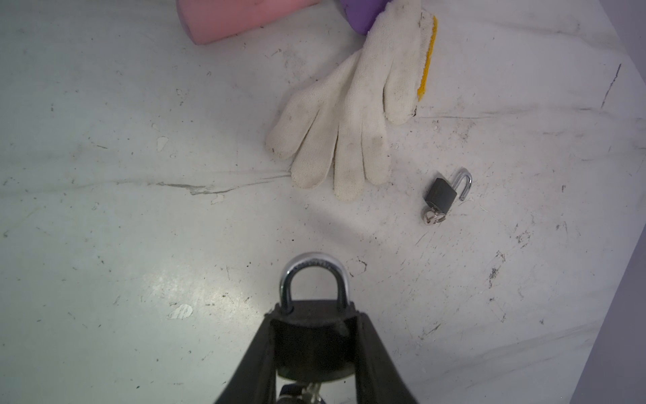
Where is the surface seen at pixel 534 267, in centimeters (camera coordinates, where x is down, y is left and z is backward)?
(9.6, -32.5, -33.9)

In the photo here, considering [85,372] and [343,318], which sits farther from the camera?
[85,372]

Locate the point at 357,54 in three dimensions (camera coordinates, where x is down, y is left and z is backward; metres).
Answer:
(-0.115, -0.035, -0.194)

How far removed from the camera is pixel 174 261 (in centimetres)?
18.4

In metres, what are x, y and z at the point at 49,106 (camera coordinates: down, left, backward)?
(-0.057, 0.177, -0.150)

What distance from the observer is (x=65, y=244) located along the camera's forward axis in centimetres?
16.1

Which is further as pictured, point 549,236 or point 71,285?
point 549,236

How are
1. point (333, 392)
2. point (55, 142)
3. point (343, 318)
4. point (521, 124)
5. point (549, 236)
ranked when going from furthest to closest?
point (549, 236), point (521, 124), point (333, 392), point (55, 142), point (343, 318)

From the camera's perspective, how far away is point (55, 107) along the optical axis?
0.494 feet

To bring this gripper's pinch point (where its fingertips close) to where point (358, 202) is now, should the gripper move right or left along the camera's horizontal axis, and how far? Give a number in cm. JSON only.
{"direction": "right", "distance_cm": 4.3}

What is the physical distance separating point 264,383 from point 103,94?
200 mm

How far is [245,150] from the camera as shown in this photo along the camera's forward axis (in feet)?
0.627

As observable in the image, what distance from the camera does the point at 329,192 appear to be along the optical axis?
8.63 inches

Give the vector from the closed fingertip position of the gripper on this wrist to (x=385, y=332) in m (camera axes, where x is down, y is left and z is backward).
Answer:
(0.093, -0.080, -0.169)

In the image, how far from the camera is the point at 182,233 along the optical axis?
0.184 meters

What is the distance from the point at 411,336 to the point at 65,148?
36.5 centimetres

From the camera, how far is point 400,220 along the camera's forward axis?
250 millimetres

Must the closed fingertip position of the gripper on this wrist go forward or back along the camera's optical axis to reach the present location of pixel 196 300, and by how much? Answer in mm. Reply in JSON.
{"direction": "forward", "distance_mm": 99}

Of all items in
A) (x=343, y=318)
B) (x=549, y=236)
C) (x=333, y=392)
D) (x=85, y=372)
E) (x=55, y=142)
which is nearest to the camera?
(x=343, y=318)

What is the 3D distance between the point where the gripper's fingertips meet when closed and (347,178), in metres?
0.144

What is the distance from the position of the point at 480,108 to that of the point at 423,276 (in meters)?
0.198

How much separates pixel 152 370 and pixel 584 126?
59.8 centimetres

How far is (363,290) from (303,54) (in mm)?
224

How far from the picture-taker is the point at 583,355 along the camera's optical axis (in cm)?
42.2

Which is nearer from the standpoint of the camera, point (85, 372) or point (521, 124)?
point (85, 372)

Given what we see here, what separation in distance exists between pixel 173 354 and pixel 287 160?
182 millimetres

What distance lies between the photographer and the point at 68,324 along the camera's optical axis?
167mm
